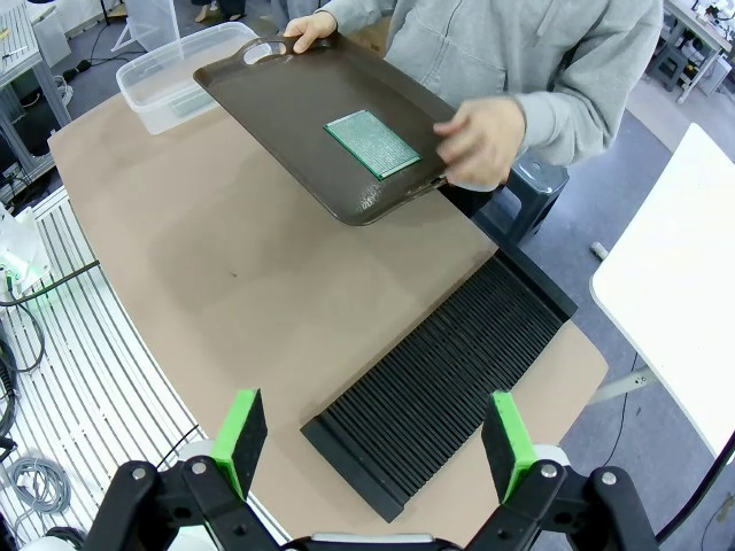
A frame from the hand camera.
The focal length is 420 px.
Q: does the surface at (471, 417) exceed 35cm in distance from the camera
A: yes
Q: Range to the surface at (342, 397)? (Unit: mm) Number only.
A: 586
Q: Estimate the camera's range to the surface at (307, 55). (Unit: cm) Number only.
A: 68.3
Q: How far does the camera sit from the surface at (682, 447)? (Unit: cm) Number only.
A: 147.8
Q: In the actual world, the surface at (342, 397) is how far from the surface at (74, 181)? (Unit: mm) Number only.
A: 702
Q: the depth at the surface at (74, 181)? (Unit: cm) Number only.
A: 69.5
